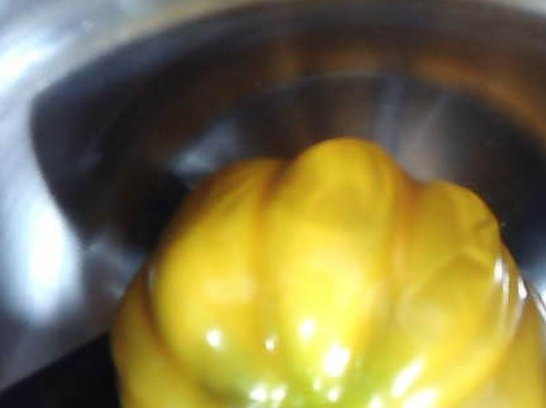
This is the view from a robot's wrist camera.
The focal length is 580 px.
Tell me how far into the scene the glossy yellow-orange ribbed toy pumpkin at pixel (337, 332) sits, measured from the camera. [inches] Number only.
3.0
Along the viewing direction, how far away is the surface at (502, 316)? [inches] Number only.
3.3
Looking at this photo, what's the depth of the surface at (326, 315)? [inches] Number only.
3.0
the depth at the surface at (288, 351)? [inches] Number only.
3.1
Can you estimate how far the surface at (326, 315) is from the surface at (7, 257)? [inches] Number only.
3.6
The surface at (343, 204) — depth? [inches] Number only.
3.3
6in — is the surface at (208, 259) closer than that to the camera? (yes/no)
yes
